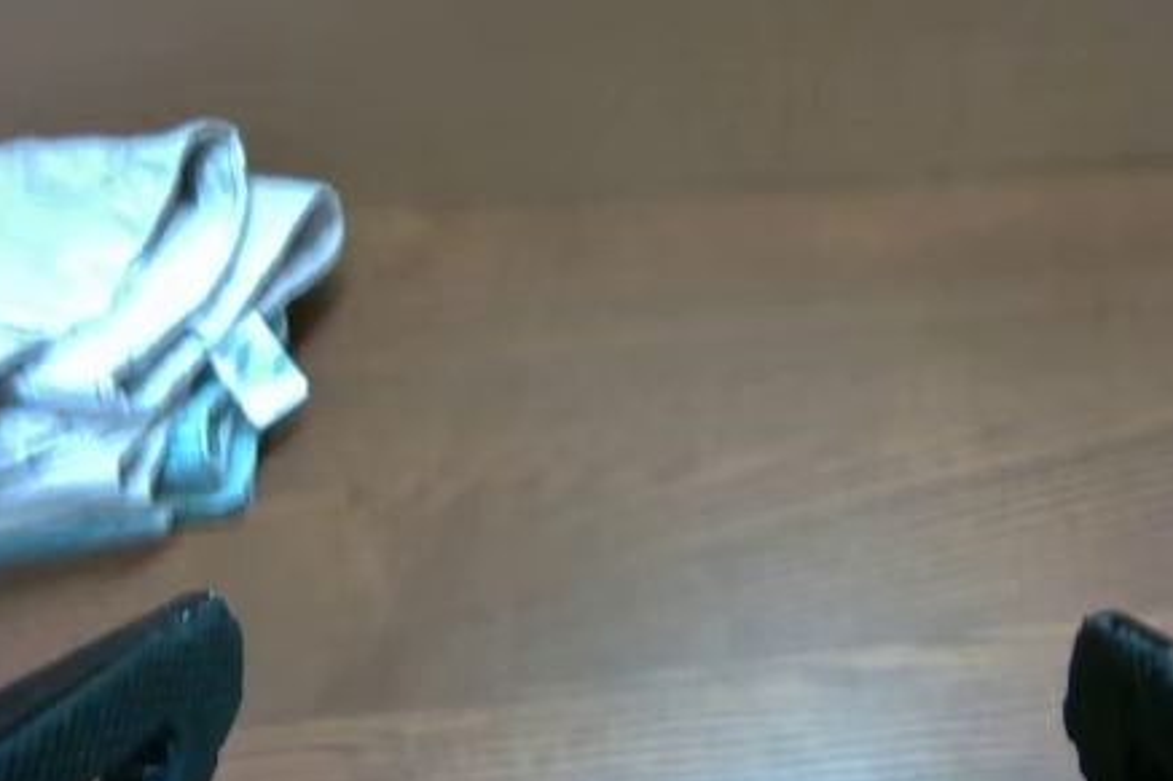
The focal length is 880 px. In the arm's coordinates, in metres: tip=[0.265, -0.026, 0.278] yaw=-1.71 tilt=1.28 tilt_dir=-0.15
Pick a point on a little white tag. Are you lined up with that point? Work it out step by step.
Little white tag: at (256, 369)
Spot straight below the gripper: below the picture
Offset right in the picture ≈ -0.196 m
Offset up in the picture ≈ 0.268 m
Picture right, in the arm's axes = (cos(yaw), sin(yaw)) = (cos(-1.71), sin(-1.71)) = (-0.139, -0.990)
Picture up, in the arm's axes = (-sin(yaw), cos(yaw)) = (0.990, -0.139)
Move = offset right × picture right + offset up × picture up = -0.196 × (-0.139, -0.990) + 0.268 × (0.990, -0.139) = (0.293, 0.157) m
New position = tip + move = (0.265, -0.026) + (0.293, 0.157) = (0.558, 0.131) m
Distance to move = √(0.293² + 0.157²) = 0.332 m
Lined up (within 0.02 m)? 0.332 ≥ 0.02, so no
